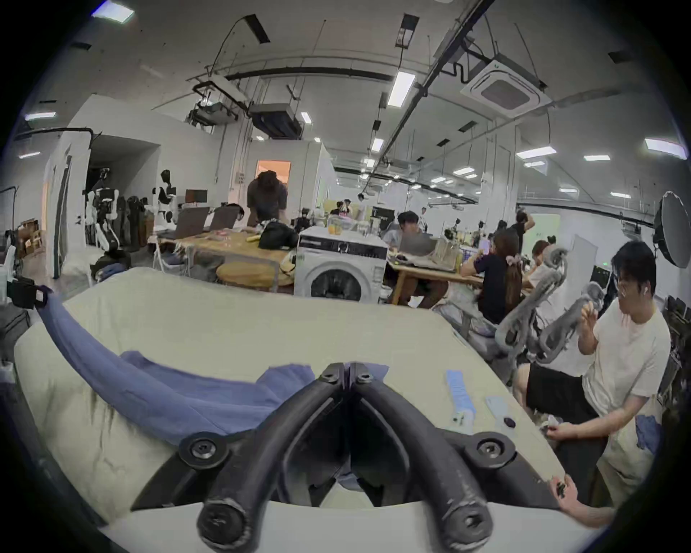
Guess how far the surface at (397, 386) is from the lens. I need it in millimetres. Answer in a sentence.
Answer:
The surface at (397, 386) sits 515 mm from the camera.
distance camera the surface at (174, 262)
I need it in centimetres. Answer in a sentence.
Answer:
The distance between the lens and the surface at (174, 262) is 137.8 cm.
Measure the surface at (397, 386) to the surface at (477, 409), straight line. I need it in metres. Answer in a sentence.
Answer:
Between the surface at (397, 386) and the surface at (477, 409), the distance is 0.256 m.
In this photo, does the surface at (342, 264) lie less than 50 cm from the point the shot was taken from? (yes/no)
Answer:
no
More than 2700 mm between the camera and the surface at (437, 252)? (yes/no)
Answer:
no
